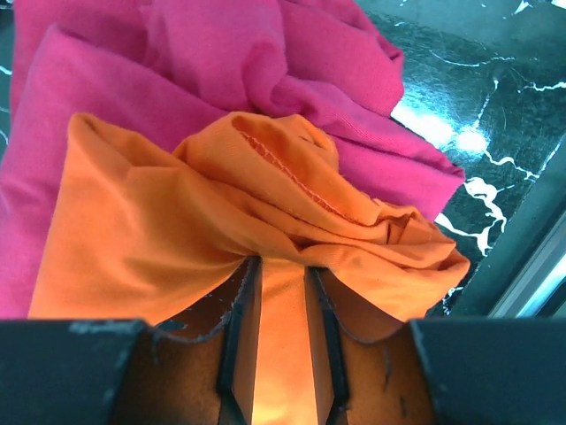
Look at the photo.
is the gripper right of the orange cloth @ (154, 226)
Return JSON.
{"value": true}

